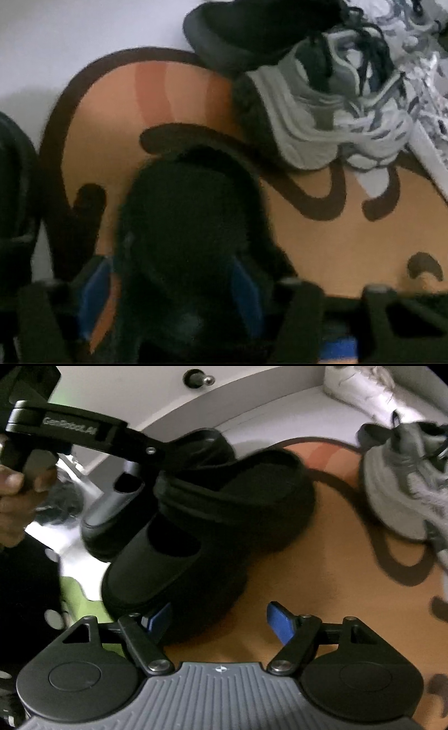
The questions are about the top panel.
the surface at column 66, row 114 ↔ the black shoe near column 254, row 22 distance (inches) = 8.7
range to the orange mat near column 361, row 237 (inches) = 14.8
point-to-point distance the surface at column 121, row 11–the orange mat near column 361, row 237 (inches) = 12.7
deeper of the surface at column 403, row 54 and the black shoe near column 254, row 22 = surface at column 403, row 54
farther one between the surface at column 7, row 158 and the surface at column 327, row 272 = surface at column 327, row 272
